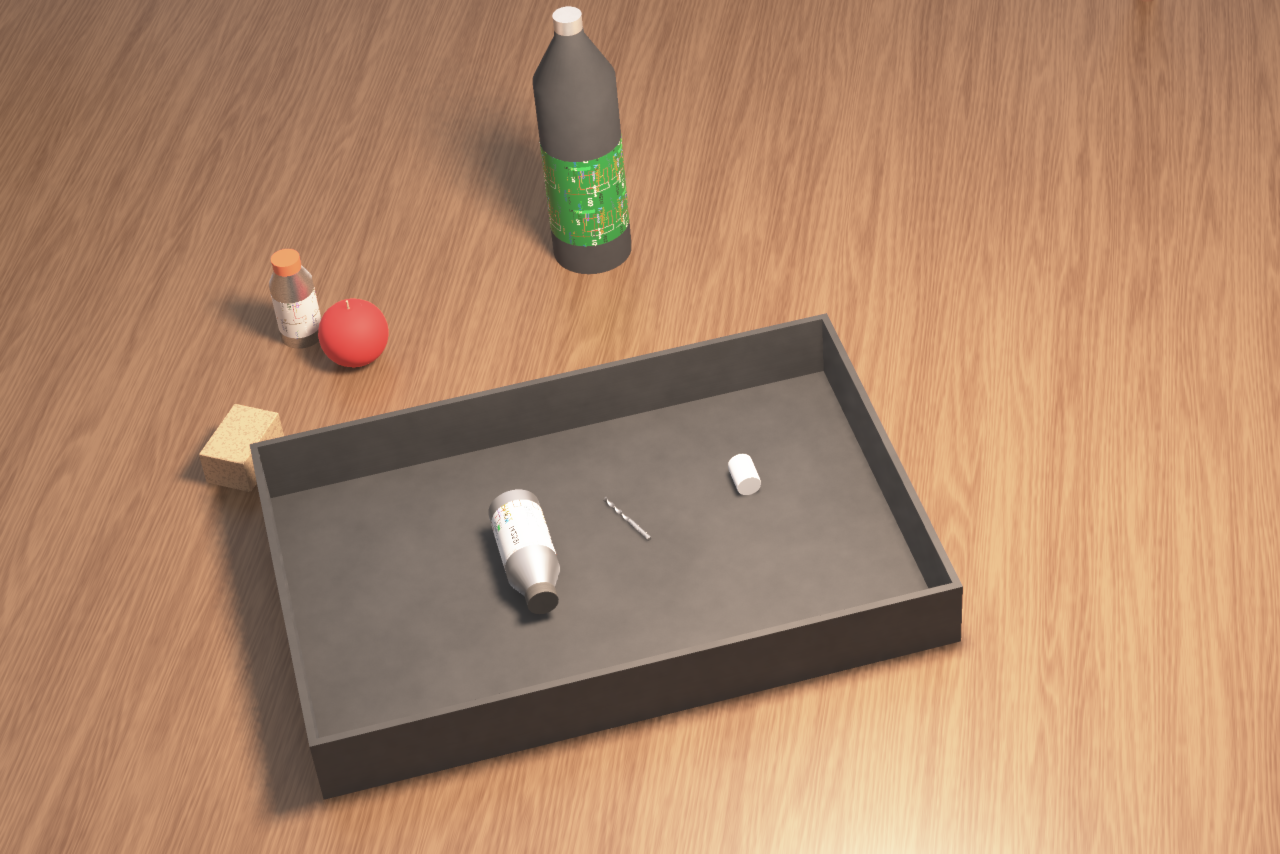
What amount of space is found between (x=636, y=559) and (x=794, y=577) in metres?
0.155

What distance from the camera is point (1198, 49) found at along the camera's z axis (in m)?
2.813

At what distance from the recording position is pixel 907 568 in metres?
2.230

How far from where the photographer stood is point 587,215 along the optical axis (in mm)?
2531

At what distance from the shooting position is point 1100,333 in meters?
2.457

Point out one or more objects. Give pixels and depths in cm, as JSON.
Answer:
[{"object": "cylinder", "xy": [744, 474], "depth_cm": 230.4}]

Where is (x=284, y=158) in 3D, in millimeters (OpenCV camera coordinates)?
(-424, -320, 2786)

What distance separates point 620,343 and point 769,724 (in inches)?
21.58

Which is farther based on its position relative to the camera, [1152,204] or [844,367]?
[1152,204]

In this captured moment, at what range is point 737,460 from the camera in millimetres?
2319

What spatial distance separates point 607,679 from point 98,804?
1.549 feet

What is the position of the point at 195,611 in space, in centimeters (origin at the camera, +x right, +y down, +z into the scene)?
(-43.0, 17.8, 226.0)

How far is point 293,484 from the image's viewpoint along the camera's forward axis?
235.8 centimetres

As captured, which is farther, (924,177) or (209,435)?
(924,177)

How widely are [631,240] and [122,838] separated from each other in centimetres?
91.8

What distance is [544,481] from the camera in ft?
7.714

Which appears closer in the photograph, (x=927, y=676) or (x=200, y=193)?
(x=927, y=676)

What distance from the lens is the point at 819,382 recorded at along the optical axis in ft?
7.968
